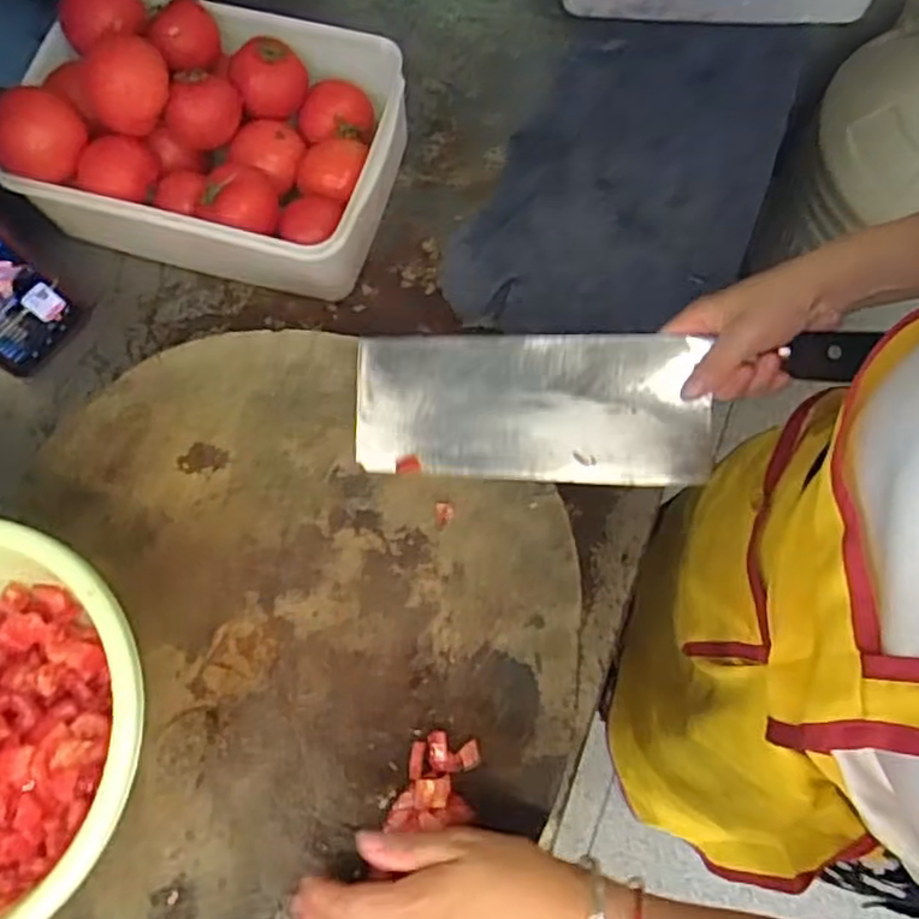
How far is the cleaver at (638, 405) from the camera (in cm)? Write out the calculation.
Edge pixels: (356, 381), (850, 381)
Physical size: about 31.8 cm
Size in the image = 850 - 356 = 494 px
Focal length: about 790 px
Depth = focal length * physical size / size in the image = 790 * 31.8 / 494 = 50.9 cm
